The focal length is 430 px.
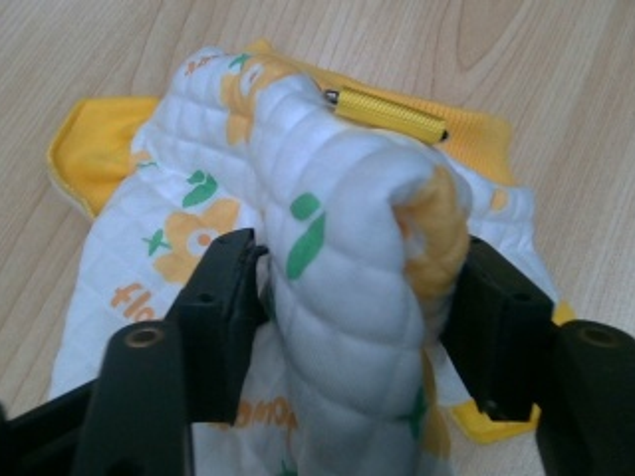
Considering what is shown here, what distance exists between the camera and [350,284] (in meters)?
0.064

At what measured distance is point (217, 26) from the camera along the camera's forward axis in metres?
0.182

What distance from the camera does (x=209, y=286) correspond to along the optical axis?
0.076 m

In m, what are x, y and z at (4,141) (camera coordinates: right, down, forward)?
(-0.129, -0.040, 0.171)

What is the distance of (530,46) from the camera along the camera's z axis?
0.593 feet

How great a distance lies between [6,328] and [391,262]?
0.160m

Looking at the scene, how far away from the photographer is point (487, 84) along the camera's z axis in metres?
0.177

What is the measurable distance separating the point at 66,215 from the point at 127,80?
2.42 inches

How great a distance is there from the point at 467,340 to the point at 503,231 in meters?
0.059

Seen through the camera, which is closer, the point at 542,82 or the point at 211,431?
the point at 211,431

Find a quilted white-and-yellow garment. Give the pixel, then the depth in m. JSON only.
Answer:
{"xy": [316, 229], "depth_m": 0.068}

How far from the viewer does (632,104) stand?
0.576 ft

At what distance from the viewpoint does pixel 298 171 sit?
0.076 metres

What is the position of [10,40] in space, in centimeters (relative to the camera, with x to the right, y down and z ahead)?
(-13.3, -8.6, 18.0)

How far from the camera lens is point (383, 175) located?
0.065 metres

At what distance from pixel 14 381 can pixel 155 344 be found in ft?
0.427

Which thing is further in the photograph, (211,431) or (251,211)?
(251,211)

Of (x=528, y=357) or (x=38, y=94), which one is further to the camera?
(x=38, y=94)
